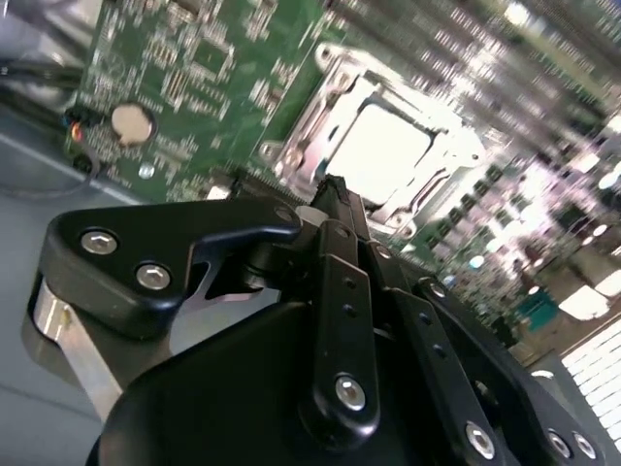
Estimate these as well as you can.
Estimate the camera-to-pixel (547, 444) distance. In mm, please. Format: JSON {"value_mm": 77}
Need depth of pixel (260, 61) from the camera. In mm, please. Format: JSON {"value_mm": 183}
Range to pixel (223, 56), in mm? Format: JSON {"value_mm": 182}
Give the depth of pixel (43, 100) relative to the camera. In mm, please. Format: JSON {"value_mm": 210}
